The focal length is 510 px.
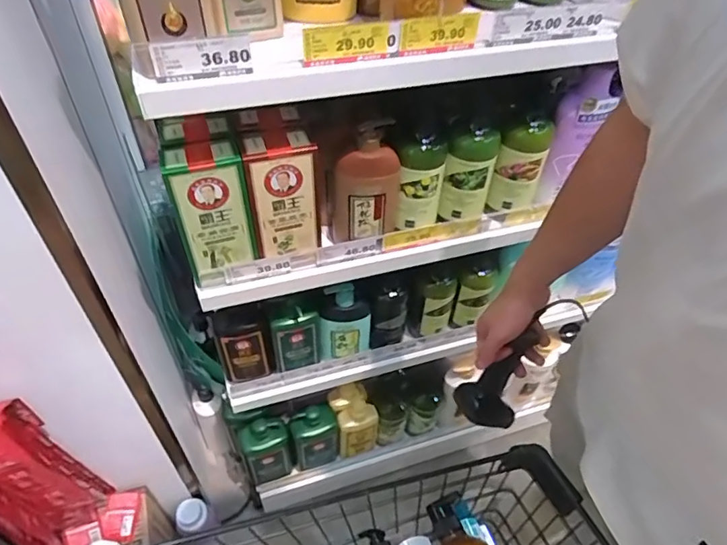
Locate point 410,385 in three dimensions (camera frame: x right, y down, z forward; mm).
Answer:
(112, 269, 1201)

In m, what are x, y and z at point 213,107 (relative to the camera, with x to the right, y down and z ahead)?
(-0.153, -0.167, 0.514)

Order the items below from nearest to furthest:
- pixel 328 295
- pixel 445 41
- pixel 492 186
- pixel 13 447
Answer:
pixel 445 41 → pixel 13 447 → pixel 492 186 → pixel 328 295

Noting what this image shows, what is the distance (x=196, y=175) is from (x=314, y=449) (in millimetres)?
701

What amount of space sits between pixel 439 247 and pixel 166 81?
45.7 cm

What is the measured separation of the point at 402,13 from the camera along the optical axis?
54.3 cm

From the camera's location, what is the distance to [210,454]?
130.0 centimetres

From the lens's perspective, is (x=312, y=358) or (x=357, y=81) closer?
(x=357, y=81)

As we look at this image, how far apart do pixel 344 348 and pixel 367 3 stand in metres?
0.573

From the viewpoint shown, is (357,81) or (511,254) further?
(511,254)

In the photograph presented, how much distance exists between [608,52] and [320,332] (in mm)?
606

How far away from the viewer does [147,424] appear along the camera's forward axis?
953mm

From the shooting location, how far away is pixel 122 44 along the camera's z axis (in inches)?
49.74

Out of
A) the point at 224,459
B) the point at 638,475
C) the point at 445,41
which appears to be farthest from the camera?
the point at 224,459

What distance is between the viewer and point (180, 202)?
60.4 centimetres

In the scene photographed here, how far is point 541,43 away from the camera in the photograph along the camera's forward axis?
1.940ft

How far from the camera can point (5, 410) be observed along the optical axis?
0.626 m

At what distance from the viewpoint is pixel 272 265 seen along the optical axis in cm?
72.1

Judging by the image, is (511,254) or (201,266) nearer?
(201,266)

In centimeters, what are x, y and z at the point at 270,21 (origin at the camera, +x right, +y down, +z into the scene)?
(-10.2, -27.5, 55.5)

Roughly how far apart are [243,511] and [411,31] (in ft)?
3.792

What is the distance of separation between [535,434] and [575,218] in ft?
3.273

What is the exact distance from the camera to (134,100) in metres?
1.332
